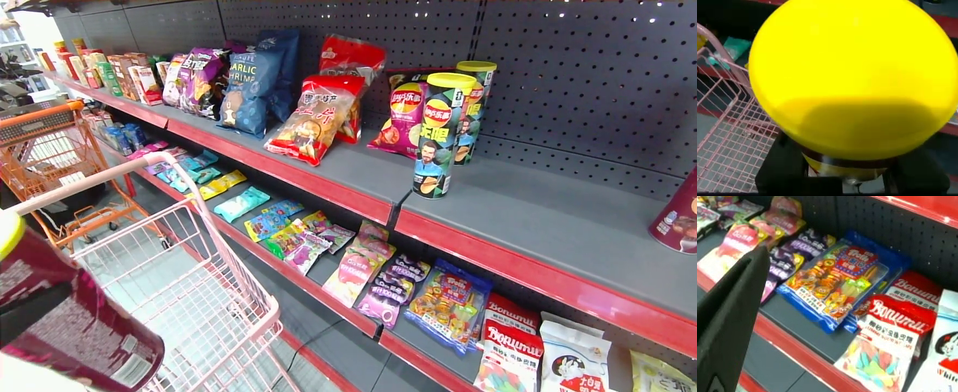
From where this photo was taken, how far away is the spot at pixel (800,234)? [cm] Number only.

79.9

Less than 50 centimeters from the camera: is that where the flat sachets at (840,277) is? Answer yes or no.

no

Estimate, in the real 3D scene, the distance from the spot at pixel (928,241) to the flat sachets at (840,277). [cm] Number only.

20.3

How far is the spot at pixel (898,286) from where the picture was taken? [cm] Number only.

63.8

